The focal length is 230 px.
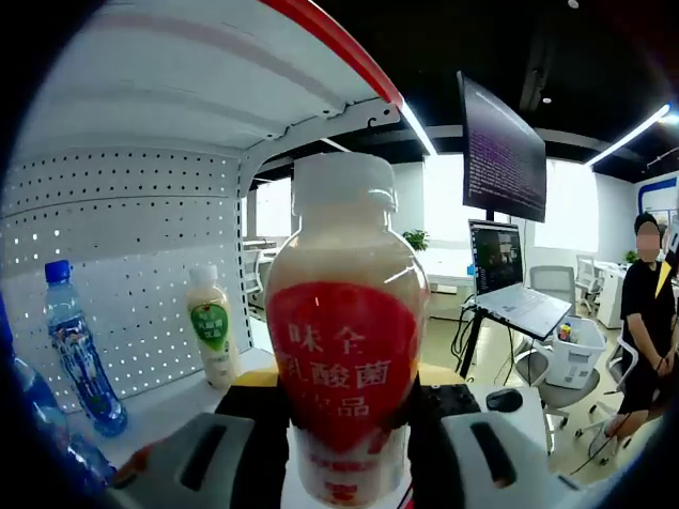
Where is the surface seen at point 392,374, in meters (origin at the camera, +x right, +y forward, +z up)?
(0.017, 0.063, -0.038)

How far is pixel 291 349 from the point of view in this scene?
0.065 m

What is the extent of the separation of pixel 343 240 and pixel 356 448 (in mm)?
83

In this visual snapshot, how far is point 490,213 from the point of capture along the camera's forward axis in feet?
2.058

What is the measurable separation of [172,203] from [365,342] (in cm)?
34.7

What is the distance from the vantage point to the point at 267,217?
562.6cm

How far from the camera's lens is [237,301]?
375 mm

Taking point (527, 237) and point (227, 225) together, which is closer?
point (227, 225)

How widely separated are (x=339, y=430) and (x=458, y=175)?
4.524 m

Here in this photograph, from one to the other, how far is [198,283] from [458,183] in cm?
443.8

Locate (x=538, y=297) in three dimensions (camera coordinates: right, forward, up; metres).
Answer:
(0.668, 0.527, -0.143)

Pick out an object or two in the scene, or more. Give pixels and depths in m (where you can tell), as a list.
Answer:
- pegboard (127, 276)
- yogurt drink bottle (342, 340): 0.059 m
- green-label bottle (212, 329): 0.239 m

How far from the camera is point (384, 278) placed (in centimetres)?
6.1

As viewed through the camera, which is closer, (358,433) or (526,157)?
(358,433)

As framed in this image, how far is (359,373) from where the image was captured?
60 mm

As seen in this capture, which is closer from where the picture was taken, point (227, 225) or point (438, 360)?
point (227, 225)

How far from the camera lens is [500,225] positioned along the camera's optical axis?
0.624m

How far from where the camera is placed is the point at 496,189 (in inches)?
18.28
